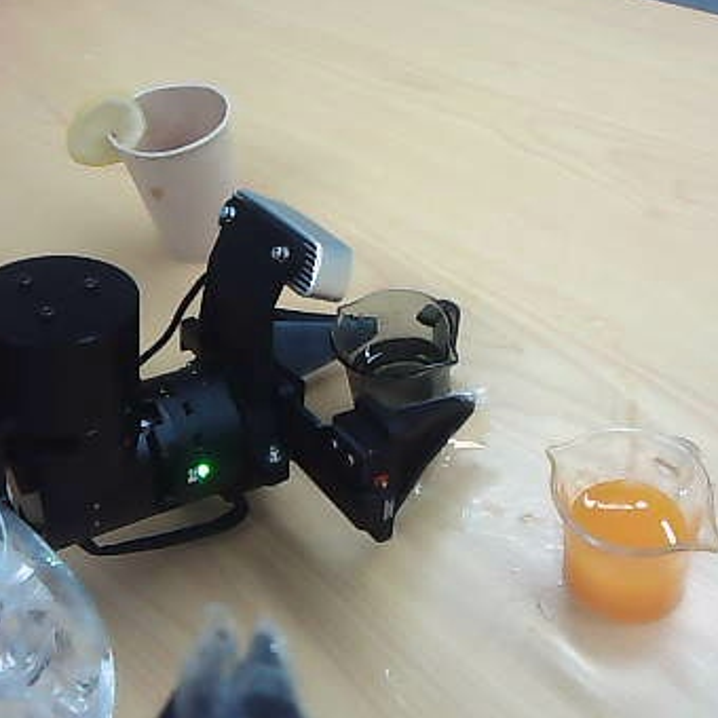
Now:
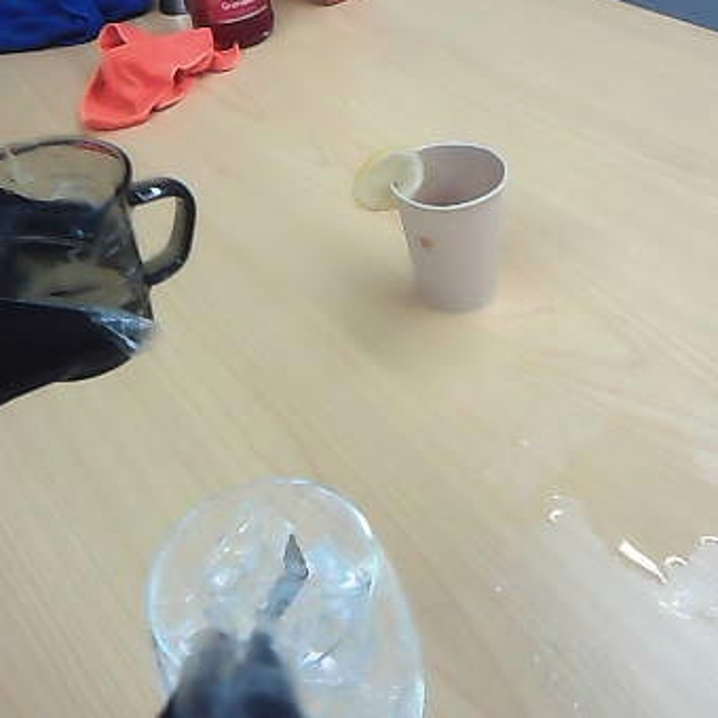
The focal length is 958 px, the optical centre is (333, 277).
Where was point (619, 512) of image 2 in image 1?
hidden
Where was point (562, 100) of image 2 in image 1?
[302, 31]
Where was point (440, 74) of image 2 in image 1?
[178, 17]
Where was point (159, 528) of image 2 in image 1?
out of view
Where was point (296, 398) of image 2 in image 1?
hidden
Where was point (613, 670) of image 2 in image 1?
[368, 596]
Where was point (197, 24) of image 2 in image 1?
out of view
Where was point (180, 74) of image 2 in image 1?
out of view
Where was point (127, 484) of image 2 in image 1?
out of view
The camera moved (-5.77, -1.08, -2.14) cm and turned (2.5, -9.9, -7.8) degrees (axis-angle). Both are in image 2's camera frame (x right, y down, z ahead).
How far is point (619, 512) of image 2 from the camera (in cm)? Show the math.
Same point in image 1: hidden, so can't triangulate
Estimated depth ≈ 49.3 cm
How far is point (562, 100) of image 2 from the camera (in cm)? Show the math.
Same point in image 1: (302, 31)
Lens distortion: small
Corrected for the turn = (302, 31) rotated by (-2.5, 9.9, 7.8) degrees = (499, 82)
Shift in x = 499 − 562 = -63 px
Pixels from centre = 499 − 333 = 166 px
Depth = (focal length × move right − pixels from centre × move ahead) ÷ shift = (958 × (-5.77) − 166 × (-2.14)) ÷ (-63) = (-5527.66 − (-355.24)) ÷ (-63) = -5172.42 ÷ (-63) = 82.1 cm
